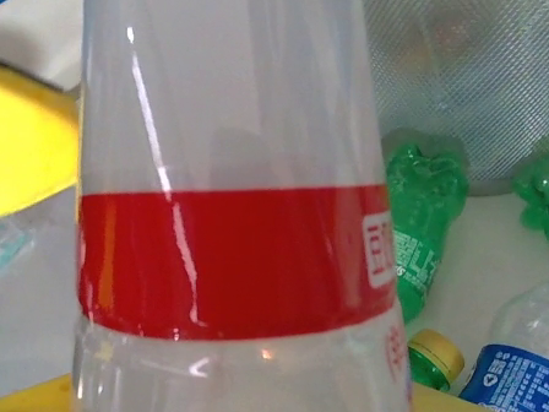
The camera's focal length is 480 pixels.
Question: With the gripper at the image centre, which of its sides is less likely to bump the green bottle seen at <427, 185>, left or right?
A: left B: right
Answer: A

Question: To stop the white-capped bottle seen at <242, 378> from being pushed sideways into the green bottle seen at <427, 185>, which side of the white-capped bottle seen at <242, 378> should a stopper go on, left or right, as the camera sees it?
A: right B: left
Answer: A

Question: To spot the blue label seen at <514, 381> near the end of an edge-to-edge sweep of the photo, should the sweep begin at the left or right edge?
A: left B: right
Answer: A

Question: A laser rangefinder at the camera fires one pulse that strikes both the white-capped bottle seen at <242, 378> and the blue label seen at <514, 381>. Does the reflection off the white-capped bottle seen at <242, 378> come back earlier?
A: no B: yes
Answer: B

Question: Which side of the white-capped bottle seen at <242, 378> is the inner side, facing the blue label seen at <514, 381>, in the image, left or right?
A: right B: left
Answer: A

